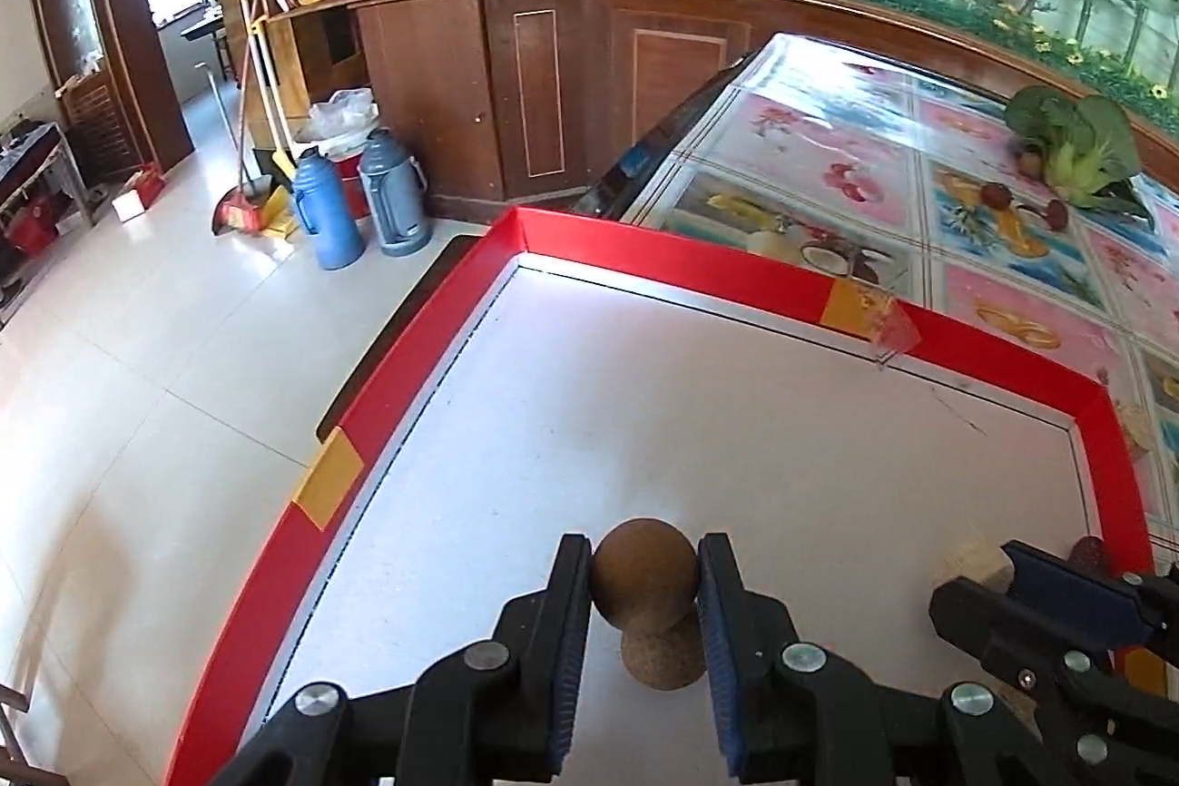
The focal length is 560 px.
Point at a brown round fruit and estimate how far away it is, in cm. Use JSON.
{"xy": [643, 569], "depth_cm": 11.0}
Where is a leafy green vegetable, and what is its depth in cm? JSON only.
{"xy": [1082, 163], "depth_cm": 30.9}
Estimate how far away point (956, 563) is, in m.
0.13
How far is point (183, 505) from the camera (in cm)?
93.9
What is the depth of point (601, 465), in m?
0.17
